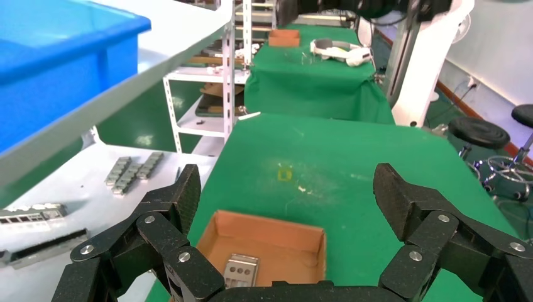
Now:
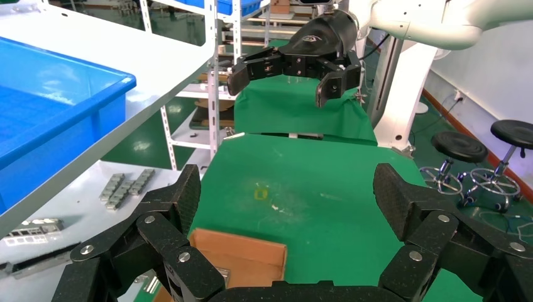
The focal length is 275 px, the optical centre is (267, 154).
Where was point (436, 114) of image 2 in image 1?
[447, 102]
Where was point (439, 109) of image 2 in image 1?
[450, 97]
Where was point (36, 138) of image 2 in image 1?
[20, 66]
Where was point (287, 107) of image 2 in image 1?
[300, 89]
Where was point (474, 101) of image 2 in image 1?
[489, 87]
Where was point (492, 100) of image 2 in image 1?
[509, 86]
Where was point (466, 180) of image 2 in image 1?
[482, 169]
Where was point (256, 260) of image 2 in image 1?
[288, 246]
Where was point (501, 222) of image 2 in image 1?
[521, 211]
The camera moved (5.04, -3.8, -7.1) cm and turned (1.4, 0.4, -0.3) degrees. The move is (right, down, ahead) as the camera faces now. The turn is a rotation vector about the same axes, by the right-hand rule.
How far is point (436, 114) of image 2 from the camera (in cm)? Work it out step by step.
Match in image 1: (447, 102)
Lens distortion: small
With the camera's turn undone = (447, 102) rotated by (-1.4, -0.4, 0.3) degrees = (444, 110)
Disparity in x = 444 − 436 = 8 px, too small to triangulate
Estimated depth ≈ 324.2 cm
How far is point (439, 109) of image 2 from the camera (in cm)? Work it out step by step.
Match in image 1: (450, 97)
Lens distortion: small
With the camera's turn undone = (450, 97) rotated by (-1.4, -0.4, 0.3) degrees = (447, 105)
Disparity in x = 447 − 439 = 8 px, too small to triangulate
Estimated depth ≈ 326.2 cm
